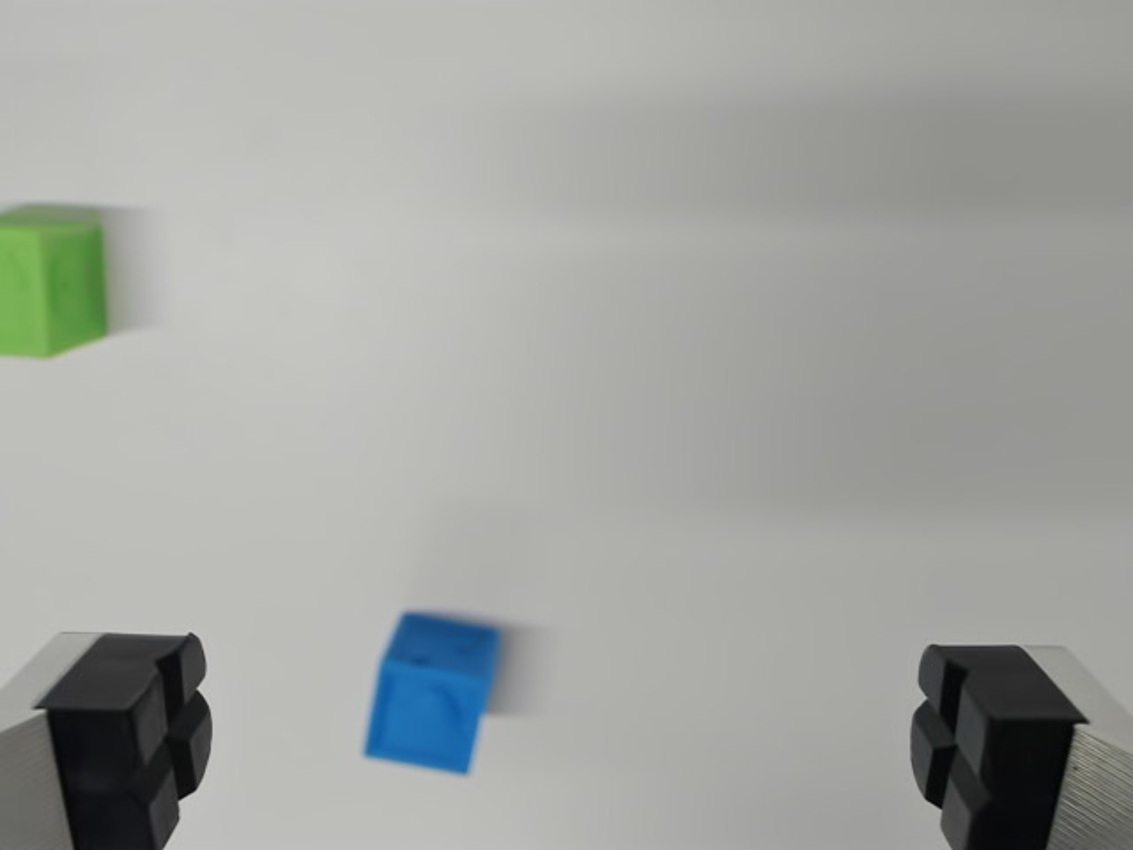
Q1. From this vantage point, how far off is the green cube @ (x=50, y=280) (millimetres)? No need to be exact.
A1. 390

Q2. What's the minimum gripper opening that fits around the blue cube @ (x=431, y=691) (millimetres)? No need to be exact.
A2. 54

